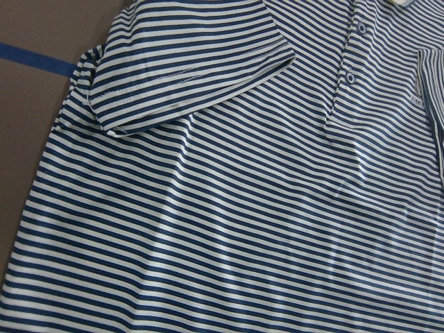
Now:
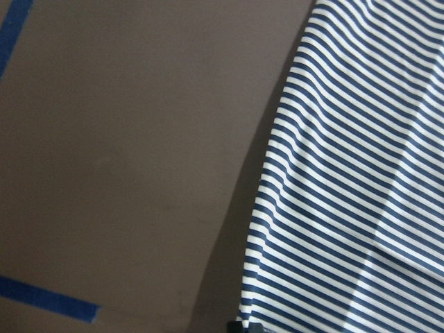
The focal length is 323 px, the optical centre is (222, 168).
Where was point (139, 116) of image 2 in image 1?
out of view
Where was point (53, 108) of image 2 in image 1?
out of view
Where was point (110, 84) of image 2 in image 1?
out of view
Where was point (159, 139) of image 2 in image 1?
out of view
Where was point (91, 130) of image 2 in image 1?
out of view
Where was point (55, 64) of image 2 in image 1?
out of view
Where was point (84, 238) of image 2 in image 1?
out of view
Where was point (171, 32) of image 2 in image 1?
out of view
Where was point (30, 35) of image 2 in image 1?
out of view
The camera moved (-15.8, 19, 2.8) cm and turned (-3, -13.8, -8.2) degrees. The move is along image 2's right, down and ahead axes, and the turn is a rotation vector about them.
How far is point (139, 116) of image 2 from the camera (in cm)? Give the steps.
In image 1: out of view, so can't triangulate
Estimated depth ~ 17.3 cm
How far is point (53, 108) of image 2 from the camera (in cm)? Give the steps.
In image 1: out of view, so can't triangulate
Estimated depth ~ 16.8 cm
